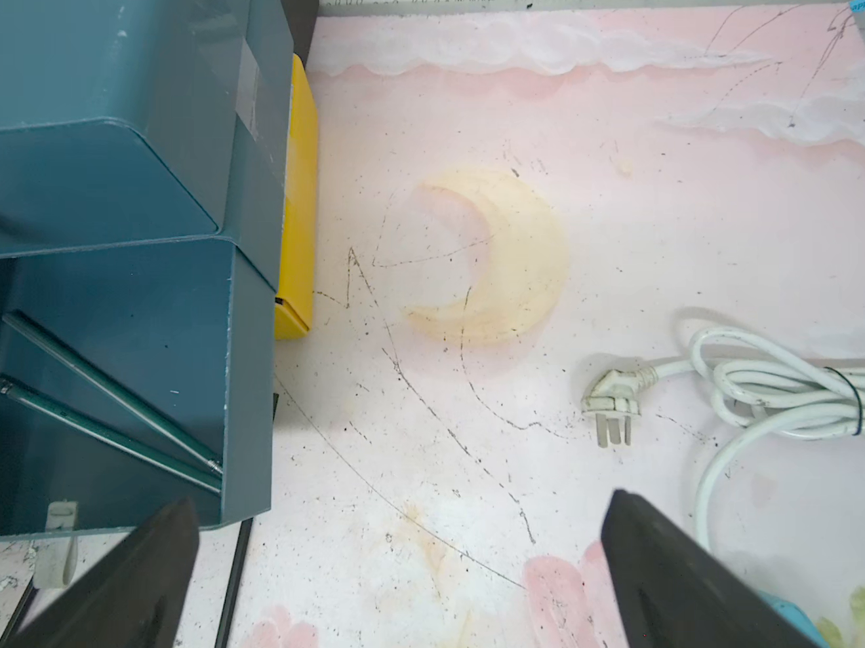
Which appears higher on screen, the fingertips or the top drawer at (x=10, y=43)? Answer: In the photo, the top drawer at (x=10, y=43) appears higher than the fingertips.
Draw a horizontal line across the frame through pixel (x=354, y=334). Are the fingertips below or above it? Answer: In the frame, the fingertips are below pixel (x=354, y=334).
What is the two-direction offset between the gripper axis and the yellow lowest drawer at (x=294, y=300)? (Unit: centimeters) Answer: Move 7 cm left and 6 cm down.
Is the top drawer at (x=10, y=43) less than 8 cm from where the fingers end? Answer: No.
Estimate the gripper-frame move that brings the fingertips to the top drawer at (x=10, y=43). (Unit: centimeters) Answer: You'd move 14 cm left, 9 cm up and 11 cm forward.
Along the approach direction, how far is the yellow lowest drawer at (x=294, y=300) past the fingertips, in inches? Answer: That'd be 8 in.
